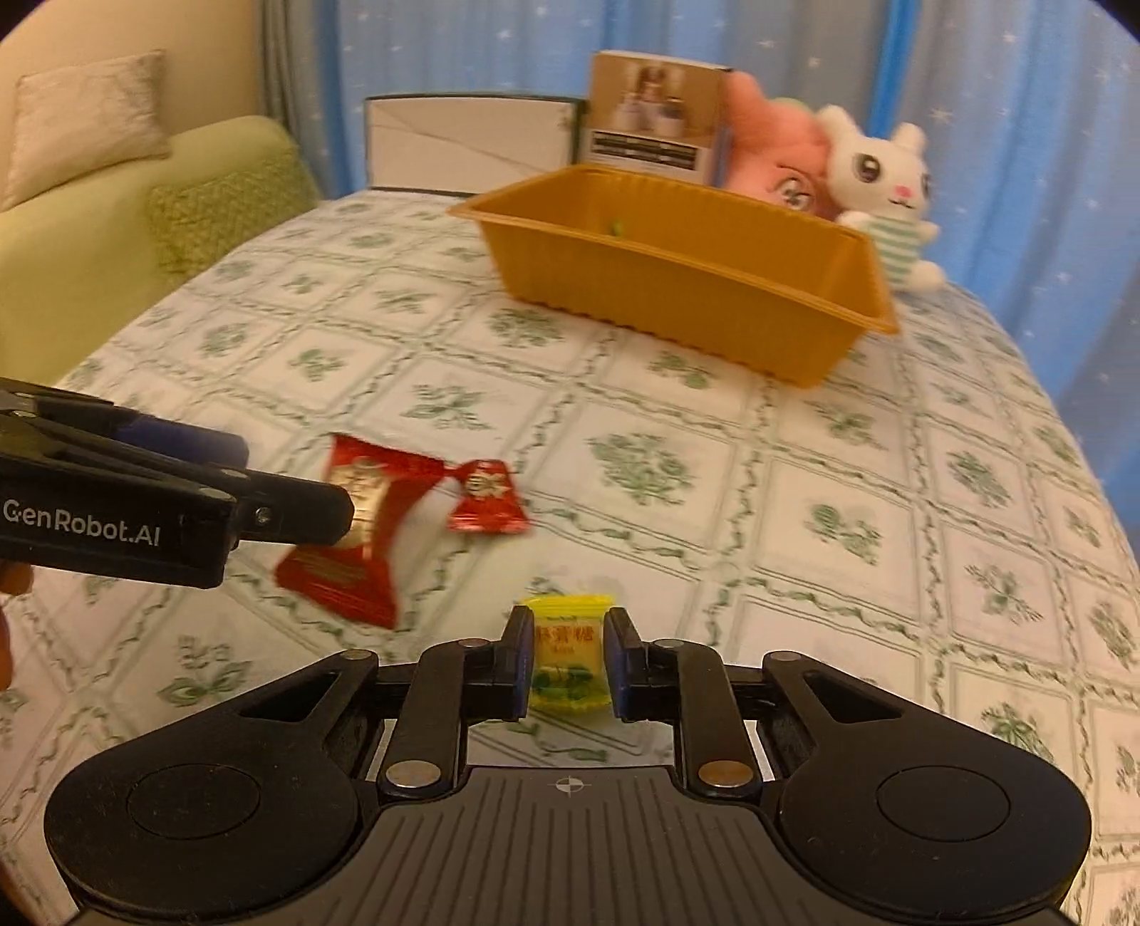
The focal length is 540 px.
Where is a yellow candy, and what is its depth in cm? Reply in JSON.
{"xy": [568, 679], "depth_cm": 13.4}
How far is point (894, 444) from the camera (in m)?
0.270
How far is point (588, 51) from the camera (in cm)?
66.5
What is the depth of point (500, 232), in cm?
29.9
